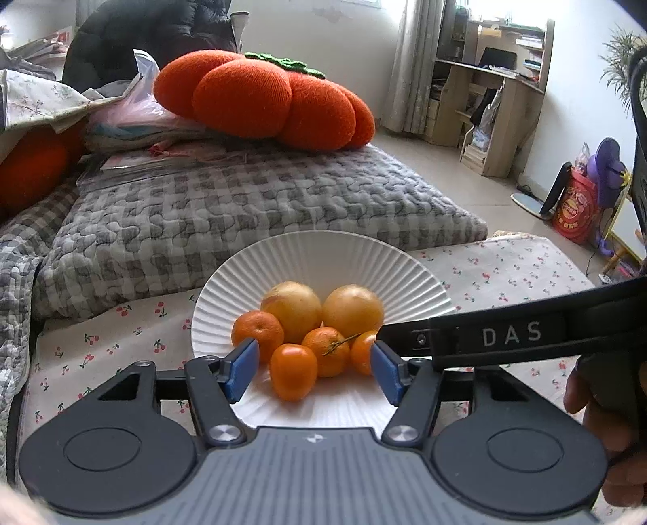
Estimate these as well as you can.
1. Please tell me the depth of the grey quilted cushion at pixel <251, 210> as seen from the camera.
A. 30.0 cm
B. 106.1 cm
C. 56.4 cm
A. 30.0 cm
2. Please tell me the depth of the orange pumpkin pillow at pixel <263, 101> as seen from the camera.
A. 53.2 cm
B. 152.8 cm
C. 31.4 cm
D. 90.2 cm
C. 31.4 cm
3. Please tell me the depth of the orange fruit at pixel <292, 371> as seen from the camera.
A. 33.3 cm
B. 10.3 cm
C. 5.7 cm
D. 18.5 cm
D. 18.5 cm
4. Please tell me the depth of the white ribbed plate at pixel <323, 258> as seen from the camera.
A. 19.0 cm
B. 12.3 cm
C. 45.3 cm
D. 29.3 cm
D. 29.3 cm
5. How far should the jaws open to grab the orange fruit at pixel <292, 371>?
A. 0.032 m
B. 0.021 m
A. 0.032 m
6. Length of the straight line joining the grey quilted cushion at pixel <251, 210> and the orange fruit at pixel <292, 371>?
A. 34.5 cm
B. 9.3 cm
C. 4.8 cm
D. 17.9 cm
D. 17.9 cm
